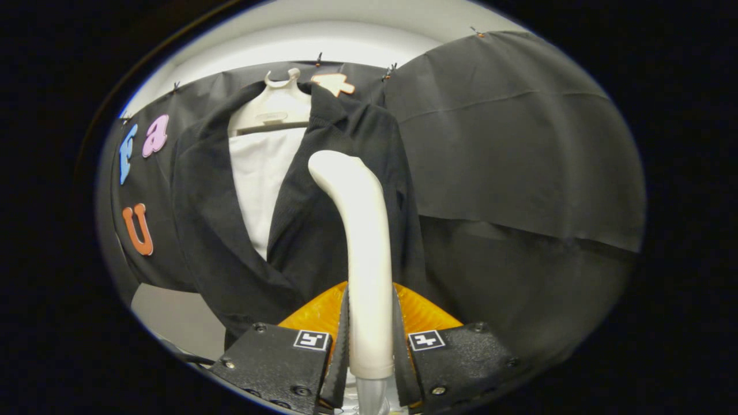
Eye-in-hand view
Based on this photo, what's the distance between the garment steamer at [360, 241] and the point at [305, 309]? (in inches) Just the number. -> 2.5
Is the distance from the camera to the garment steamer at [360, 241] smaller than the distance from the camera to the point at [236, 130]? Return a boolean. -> true
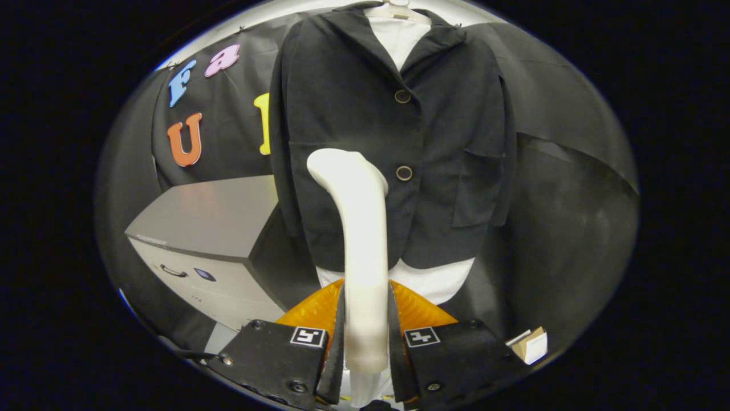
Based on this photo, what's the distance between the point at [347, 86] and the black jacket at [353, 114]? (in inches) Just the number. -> 2.0
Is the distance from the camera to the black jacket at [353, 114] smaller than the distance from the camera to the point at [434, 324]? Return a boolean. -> false
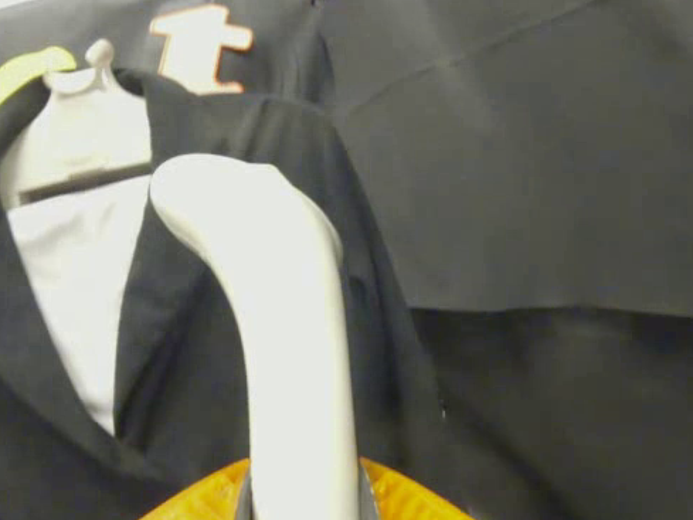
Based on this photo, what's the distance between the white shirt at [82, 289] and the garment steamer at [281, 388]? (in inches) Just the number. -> 10.0
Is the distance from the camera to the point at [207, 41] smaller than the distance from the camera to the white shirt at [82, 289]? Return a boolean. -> false
